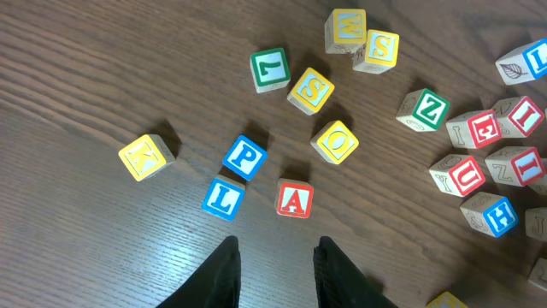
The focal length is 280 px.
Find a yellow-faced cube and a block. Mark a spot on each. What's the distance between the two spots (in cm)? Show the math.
Yellow-faced cube: at (335, 142), depth ≈ 24.9 cm
Block: at (147, 156), depth ≈ 23.4 cm
Difference in the image plane ≈ 16.3 cm
Depth difference = 24.9 − 23.4 = 1.5 cm
Total distance = √(difference in the image plane² + depth difference²) = √(16.3² + 1.5²) = 16.4 cm
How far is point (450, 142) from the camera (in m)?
0.291
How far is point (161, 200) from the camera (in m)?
0.267
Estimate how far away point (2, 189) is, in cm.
25.3
